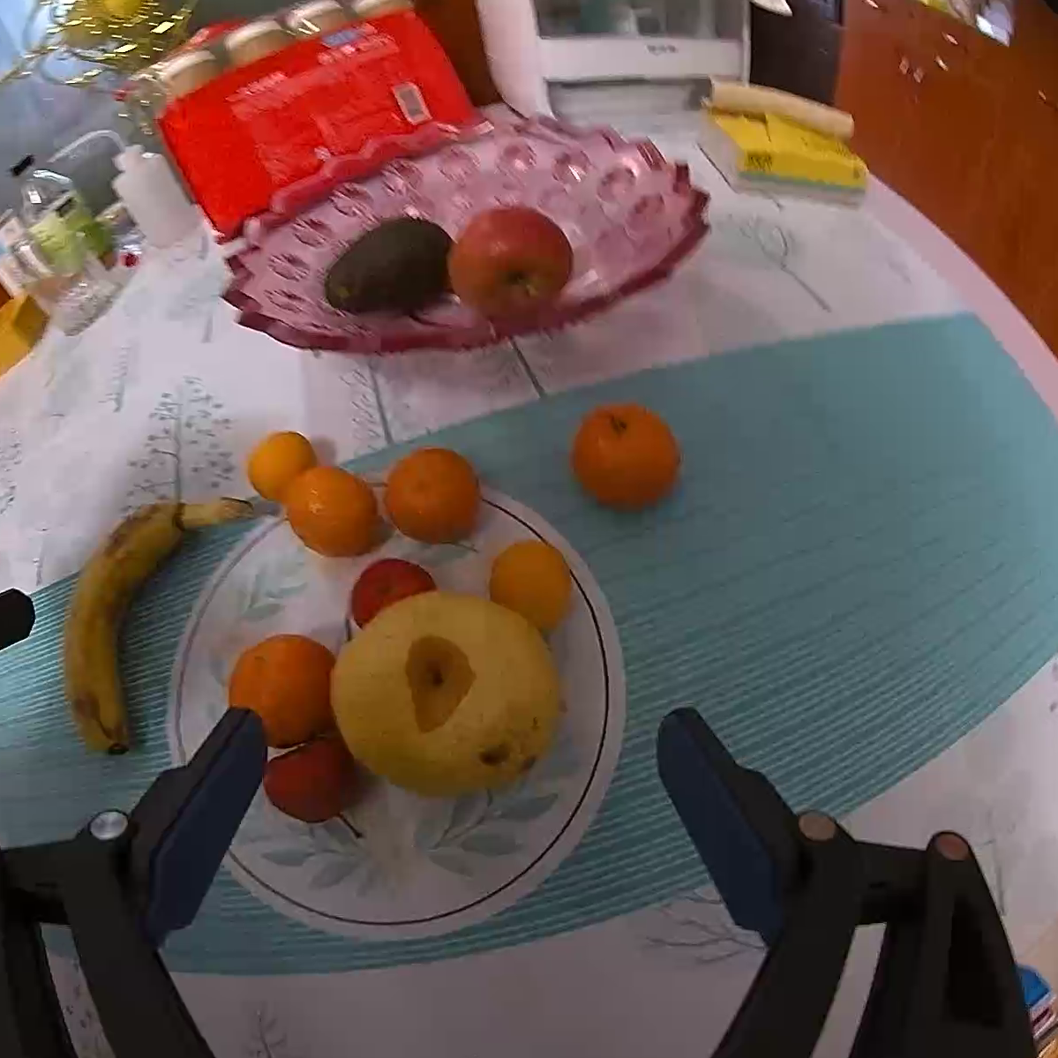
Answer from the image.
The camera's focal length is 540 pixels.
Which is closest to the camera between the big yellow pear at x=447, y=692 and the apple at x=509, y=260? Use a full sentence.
Measured from the camera, the closer of the big yellow pear at x=447, y=692 and the apple at x=509, y=260 is the big yellow pear.
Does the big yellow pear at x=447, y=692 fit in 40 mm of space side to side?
No.
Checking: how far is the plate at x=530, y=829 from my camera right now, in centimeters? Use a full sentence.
The camera sees the plate at x=530, y=829 at a depth of 18.0 cm.
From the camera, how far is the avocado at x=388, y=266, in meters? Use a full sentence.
Seen from the camera, the avocado at x=388, y=266 lies at a depth of 0.256 m.
